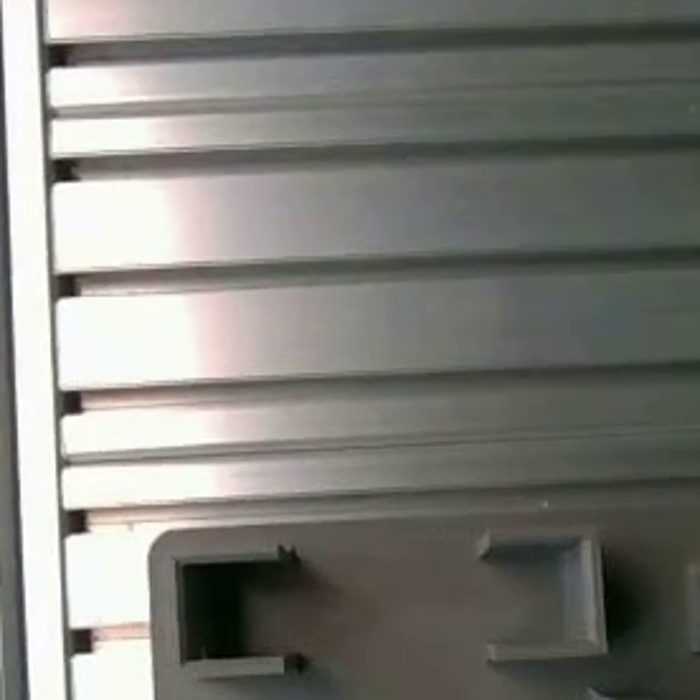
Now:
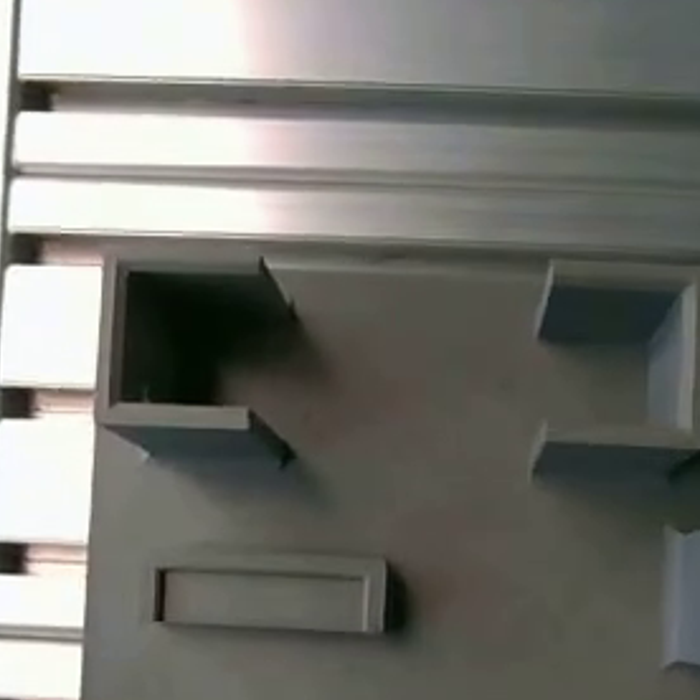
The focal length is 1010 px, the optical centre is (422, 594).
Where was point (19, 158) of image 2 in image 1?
[66, 451]
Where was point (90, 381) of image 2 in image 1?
[143, 619]
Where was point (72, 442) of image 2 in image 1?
[133, 667]
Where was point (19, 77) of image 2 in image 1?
[60, 389]
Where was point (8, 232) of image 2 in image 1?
[64, 510]
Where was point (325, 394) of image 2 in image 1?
[325, 616]
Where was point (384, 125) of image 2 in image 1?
[345, 403]
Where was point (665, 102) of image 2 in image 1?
[553, 368]
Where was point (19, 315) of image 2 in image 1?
[79, 575]
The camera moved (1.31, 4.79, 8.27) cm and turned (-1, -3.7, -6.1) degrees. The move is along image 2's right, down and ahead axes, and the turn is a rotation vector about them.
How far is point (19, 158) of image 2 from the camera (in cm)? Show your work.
Same point in image 1: (66, 451)
Lens distortion: small
With the camera's turn undone = (66, 451) rotated by (1, 3.7, 6.1) degrees = (154, 403)
Parallax in y = 403 − 158 = 245 px
Pixels from centre = 403 − 594 = -191 px
Depth = (focal length × move down − pixels from centre × move ahead) ÷ parallax = (1010 × 4.79 − (-191) × 8.27) ÷ 245 = (4837.9 − (-1579.57)) ÷ 245 = 6417.47 ÷ 245 = 26.2 cm
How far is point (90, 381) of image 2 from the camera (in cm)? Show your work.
Same point in image 1: (143, 619)
Lens distortion: small
With the camera's turn undone = (143, 619) rotated by (1, 3.7, 6.1) degrees = (212, 575)
Parallax in y = 575 − 381 = 194 px
Pixels from centre = 575 − 594 = -19 px
Depth = (focal length × move down − pixels from centre × move ahead) ÷ parallax = (1010 × 4.79 − (-19) × 8.27) ÷ 194 = (4837.9 − (-157.13)) ÷ 194 = 4995.03 ÷ 194 = 25.7 cm
